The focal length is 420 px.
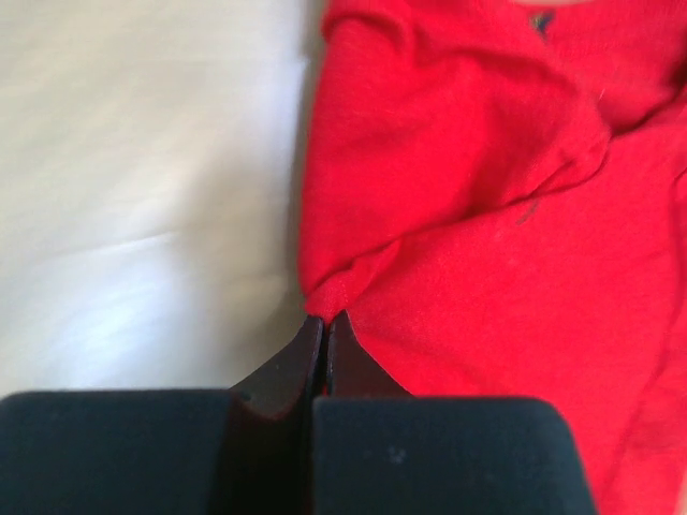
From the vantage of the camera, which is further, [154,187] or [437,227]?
[437,227]

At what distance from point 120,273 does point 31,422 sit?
12.0cm

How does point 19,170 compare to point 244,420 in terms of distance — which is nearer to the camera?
point 244,420

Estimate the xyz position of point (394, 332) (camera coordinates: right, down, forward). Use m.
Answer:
(0.018, 0.025, 0.154)

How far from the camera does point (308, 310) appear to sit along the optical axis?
14.0 cm

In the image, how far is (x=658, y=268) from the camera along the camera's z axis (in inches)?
7.73

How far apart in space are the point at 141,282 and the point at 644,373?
227 mm

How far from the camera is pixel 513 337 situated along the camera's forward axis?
0.576ft

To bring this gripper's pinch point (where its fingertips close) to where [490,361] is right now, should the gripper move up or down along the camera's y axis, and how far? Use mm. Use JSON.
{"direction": "down", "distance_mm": 22}

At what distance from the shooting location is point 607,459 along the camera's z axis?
0.653ft

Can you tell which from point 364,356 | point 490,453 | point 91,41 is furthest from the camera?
point 91,41

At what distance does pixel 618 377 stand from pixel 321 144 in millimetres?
175

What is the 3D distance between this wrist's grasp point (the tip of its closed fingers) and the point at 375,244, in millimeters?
31

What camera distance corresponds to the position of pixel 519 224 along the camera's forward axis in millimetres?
166

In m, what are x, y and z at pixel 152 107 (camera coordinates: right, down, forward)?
(-0.062, -0.050, 0.134)

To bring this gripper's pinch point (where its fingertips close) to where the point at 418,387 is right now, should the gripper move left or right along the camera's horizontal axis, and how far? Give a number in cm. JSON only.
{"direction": "right", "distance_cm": 3.4}

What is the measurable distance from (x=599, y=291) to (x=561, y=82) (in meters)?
0.093

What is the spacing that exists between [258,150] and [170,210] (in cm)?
3.6

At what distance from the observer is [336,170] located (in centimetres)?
14.7

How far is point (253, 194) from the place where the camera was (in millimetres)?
146

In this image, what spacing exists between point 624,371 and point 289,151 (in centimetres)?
18.4

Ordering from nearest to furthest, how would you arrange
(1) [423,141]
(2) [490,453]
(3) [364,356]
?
(2) [490,453] → (3) [364,356] → (1) [423,141]

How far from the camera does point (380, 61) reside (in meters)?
0.147

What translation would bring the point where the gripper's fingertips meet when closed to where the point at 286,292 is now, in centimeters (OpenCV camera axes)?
(-1.6, -0.8, 0.7)

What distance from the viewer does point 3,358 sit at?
136 mm

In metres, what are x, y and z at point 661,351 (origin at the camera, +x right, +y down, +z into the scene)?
(0.154, 0.043, 0.203)
